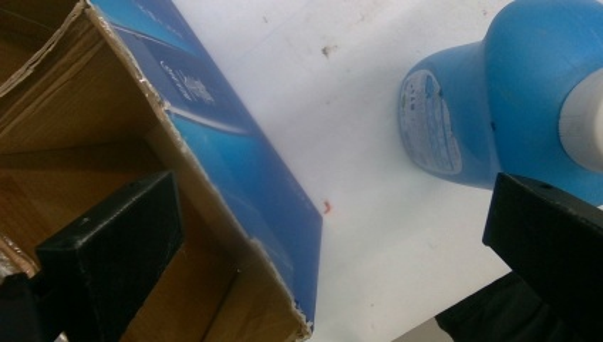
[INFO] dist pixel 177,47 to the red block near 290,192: Not in view.
